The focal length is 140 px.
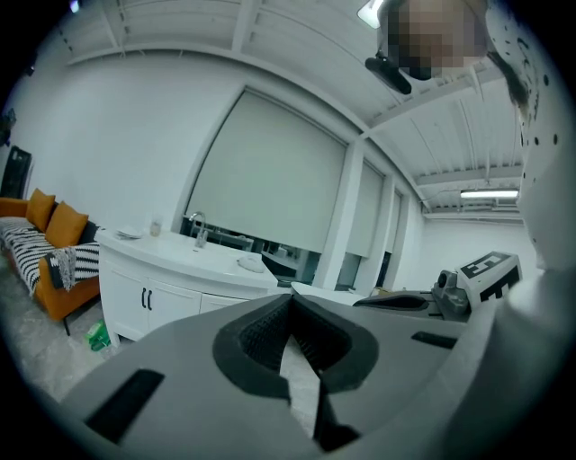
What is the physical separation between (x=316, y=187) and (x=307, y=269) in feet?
3.564

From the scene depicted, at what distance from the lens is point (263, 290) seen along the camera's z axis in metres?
0.675

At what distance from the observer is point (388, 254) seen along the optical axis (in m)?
2.244

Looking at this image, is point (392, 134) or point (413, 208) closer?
point (392, 134)

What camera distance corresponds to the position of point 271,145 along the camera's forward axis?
120.1 cm

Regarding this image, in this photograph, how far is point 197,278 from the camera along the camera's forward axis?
0.538 m

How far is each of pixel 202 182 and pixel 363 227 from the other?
6.607 feet

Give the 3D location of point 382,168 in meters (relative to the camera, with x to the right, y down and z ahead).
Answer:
(1.485, -0.972, 1.790)

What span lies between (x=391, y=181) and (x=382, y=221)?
2.250 feet

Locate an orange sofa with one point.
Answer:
(45, 238)

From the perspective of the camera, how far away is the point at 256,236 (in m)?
1.240

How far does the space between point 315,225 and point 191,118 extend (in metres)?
1.551

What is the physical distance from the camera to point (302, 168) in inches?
53.24

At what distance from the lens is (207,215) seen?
1056 millimetres

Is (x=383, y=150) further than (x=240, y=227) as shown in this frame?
Yes

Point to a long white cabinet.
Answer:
(162,292)

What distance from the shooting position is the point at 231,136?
1049 millimetres

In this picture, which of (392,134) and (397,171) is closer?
(392,134)

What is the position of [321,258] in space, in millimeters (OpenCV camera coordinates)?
(389, 337, 1534)
